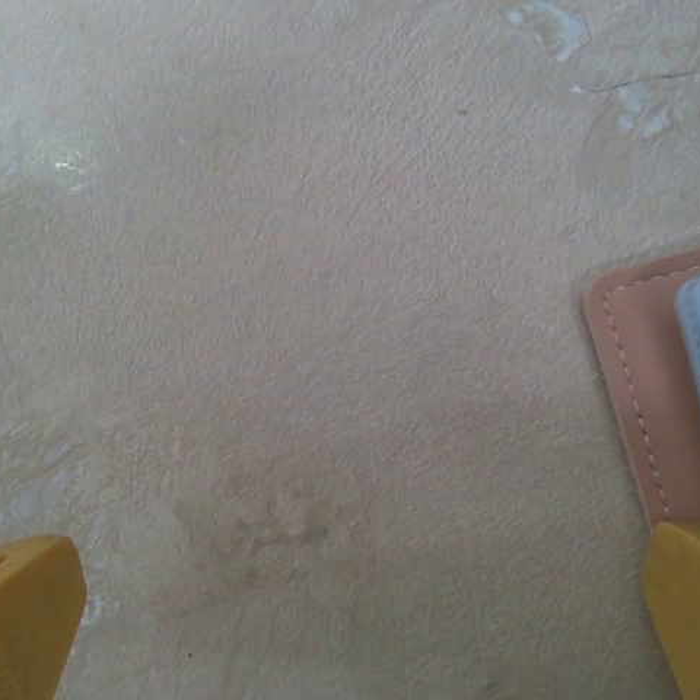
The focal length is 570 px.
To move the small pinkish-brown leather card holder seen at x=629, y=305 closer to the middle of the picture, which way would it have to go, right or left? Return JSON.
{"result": "left"}
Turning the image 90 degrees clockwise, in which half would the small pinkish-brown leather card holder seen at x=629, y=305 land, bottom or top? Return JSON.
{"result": "bottom"}
